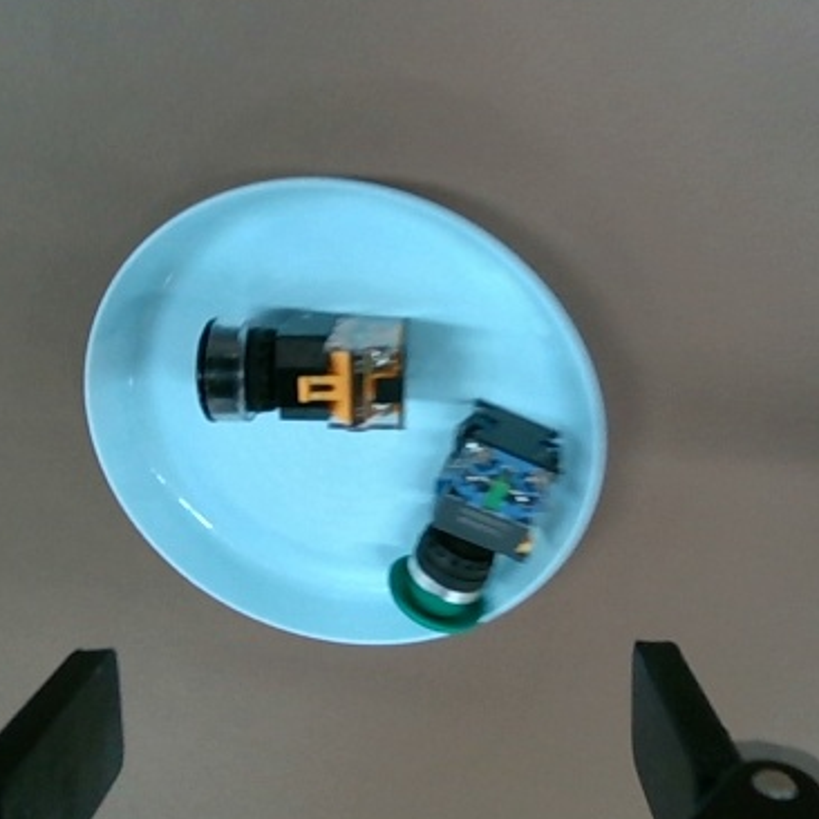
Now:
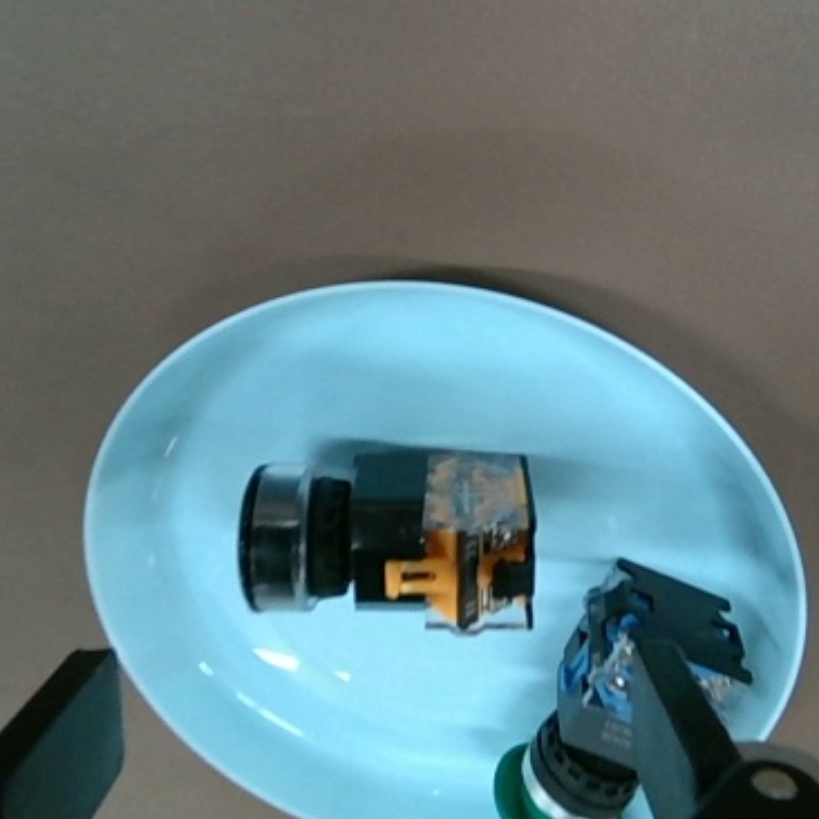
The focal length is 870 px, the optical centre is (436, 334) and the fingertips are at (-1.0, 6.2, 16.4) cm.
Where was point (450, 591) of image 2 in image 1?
[345, 399]
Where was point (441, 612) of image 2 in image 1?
[339, 415]
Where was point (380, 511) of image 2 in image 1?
[295, 340]
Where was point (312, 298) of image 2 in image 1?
[259, 191]
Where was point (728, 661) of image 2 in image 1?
[547, 461]
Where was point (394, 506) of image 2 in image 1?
[306, 338]
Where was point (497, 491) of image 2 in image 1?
[383, 334]
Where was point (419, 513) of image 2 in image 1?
[323, 341]
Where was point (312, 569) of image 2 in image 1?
[248, 387]
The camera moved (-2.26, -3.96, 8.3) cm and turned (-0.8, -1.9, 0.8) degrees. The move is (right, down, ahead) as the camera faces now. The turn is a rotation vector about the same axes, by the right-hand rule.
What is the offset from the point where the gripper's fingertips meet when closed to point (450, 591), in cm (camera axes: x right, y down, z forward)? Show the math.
Match in image 1: (345, 399)
Lens distortion: small
Without the rotation = (345, 399) rotated by (0.8, 1.9, -0.8) degrees = (375, 388)
Shift in y = 388 − 591 = -203 px
Pixels from centre = 388 − 334 = 54 px
Depth = (focal length × move down − pixels from centre × move ahead) / shift = (870 × (-3.96) − 54 × 8.3) / (-203) = (-3445.2 − 448.2) / (-203) = -3893.4 / (-203) = 19.2 cm
Right of the camera = (x − centre x) × depth / focal length = (450 − 436) × 19.2 / 870 = 0.3 cm
Down from the camera = (y − centre y) × depth / focal length = (591 − 334) × 19.2 / 870 = 5.7 cm
Offset = (right, down, depth) − fingertips = (0.3, 5.7, 19.2) − (-1.0, 6.2, 16.4) = (1.3, -0.5, 2.8) cm
Is that point where the fingertips would close? no
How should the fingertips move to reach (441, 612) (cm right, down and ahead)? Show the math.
Match in image 1: (339, 415)
Lens distortion: small
Without the rotation = (339, 415) rotated by (0.8, 1.9, -0.8) degrees = (369, 404)
Shift in y = 404 − 612 = -208 px
Pixels from centre = 404 − 334 = 70 px
Depth = (focal length × move down − pixels from centre × move ahead) / shift = (870 × (-3.96) − 70 × 8.3) / (-208) = (-3445.2 − 581) / (-208) = -4026.2 / (-208) = 19.4 cm
Right of the camera = (x − centre x) × depth / focal length = (441 − 436) × 19.4 / 870 = 0.1 cm
Down from the camera = (y − centre y) × depth / focal length = (612 − 334) × 19.4 / 870 = 6.2 cm
Offset = (right, down, depth) − fingertips = (0.1, 6.2, 19.4) − (-1.0, 6.2, 16.4) = (1.1, 0.0, 3.0) cm
Is that point where the fingertips would close? no
